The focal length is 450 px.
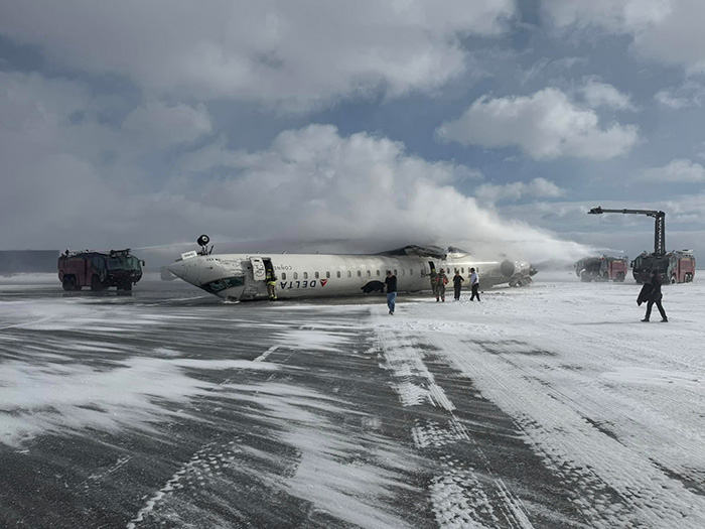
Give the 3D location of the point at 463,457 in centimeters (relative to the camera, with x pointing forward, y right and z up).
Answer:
(439, 108, -188)

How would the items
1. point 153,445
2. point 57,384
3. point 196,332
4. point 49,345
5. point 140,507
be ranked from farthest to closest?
point 196,332
point 49,345
point 57,384
point 153,445
point 140,507

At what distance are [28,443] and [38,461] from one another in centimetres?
63

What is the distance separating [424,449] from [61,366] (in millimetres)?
7684

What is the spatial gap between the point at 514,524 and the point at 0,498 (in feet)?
13.2

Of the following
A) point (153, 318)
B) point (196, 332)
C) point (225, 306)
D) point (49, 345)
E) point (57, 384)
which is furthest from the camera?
point (225, 306)

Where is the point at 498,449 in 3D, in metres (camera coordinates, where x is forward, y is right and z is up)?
(4.60, 1.48, -1.89)

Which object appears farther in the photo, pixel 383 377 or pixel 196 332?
pixel 196 332

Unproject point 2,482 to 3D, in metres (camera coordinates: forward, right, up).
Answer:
(3.92, -3.04, -1.89)

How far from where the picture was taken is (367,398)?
21.6ft

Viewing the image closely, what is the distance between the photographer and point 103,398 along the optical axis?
655 centimetres

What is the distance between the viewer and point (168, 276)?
253 feet

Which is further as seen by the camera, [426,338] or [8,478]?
[426,338]

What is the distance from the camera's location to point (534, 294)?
29.4m

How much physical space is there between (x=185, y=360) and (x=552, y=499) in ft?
25.2

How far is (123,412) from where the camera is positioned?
5.88 metres

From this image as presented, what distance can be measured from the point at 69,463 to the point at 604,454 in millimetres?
5207

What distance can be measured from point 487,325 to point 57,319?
52.3 feet

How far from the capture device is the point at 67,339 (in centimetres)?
1245

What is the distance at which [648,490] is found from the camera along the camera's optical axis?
3.72 m

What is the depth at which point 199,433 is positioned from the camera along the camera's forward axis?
16.7ft

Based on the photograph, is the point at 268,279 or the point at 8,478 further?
the point at 268,279

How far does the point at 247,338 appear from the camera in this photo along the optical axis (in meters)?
12.5
